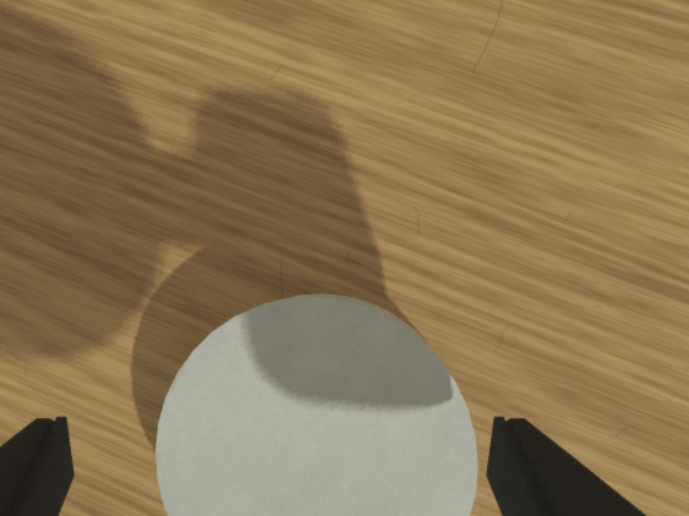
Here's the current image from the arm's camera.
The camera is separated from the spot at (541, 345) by 6 in.
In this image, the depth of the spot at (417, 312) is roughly 6 in.
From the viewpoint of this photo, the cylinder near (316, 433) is 5 in away.
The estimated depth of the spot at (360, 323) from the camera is 5 in.
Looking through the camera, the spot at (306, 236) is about 6 in away.
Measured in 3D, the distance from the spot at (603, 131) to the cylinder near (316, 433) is 3 in.
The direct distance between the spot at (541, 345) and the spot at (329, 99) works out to 3 in.
